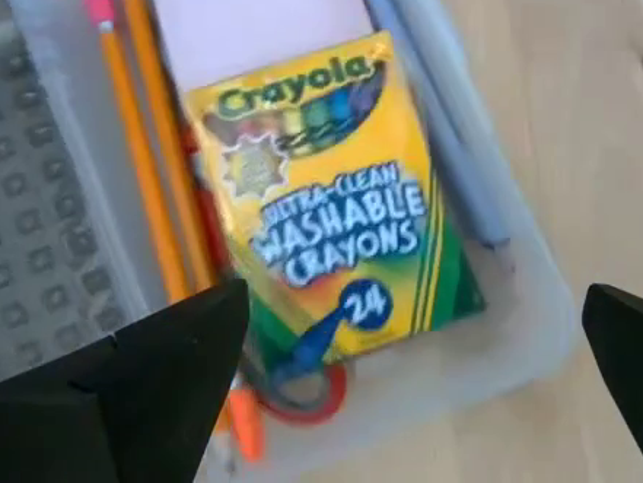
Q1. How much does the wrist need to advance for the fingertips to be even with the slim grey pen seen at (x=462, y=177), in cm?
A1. 7.6

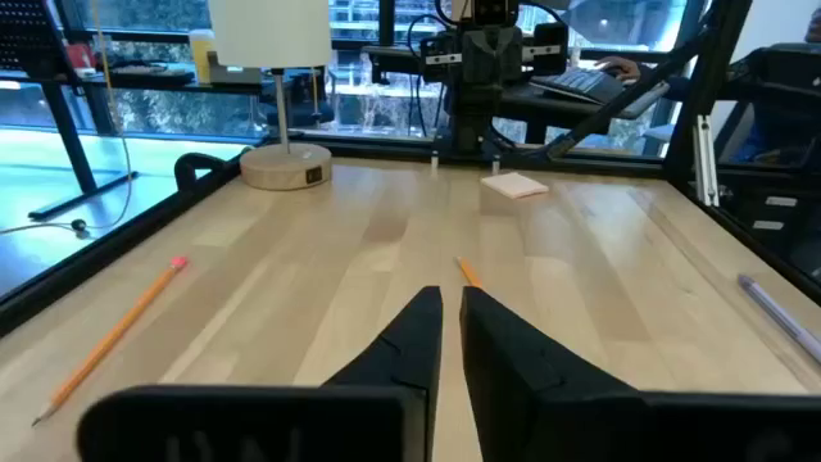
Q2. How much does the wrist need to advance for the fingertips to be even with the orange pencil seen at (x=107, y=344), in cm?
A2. 17.2

